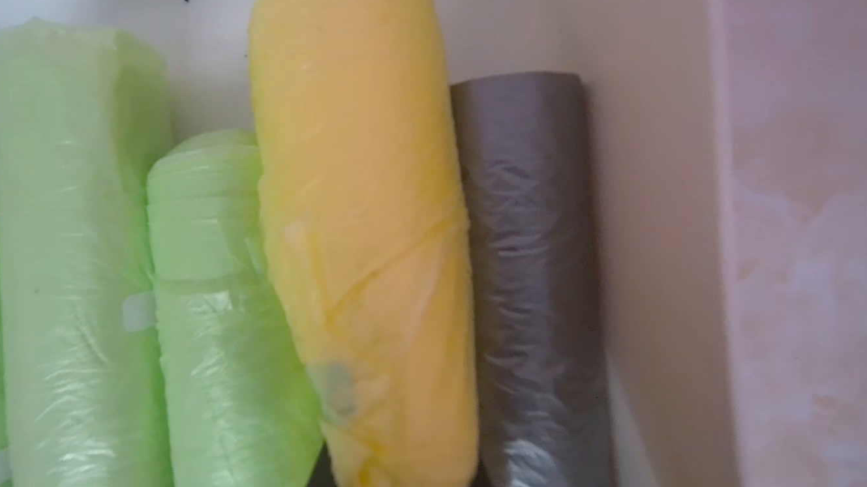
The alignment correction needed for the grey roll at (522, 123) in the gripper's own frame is 1.3 inches right and 2.2 inches up.
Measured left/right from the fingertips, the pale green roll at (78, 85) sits 3.2 inches left.
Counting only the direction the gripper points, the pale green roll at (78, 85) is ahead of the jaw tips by 2.0 inches.
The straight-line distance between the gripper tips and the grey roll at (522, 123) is 3.1 inches.
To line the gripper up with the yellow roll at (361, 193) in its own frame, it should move 0.2 inches left and 2.2 inches up.
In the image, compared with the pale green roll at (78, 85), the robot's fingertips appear lower.
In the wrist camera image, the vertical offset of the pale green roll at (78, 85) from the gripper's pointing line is 2.5 inches up.
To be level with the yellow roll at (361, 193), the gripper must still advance 0.2 inches.
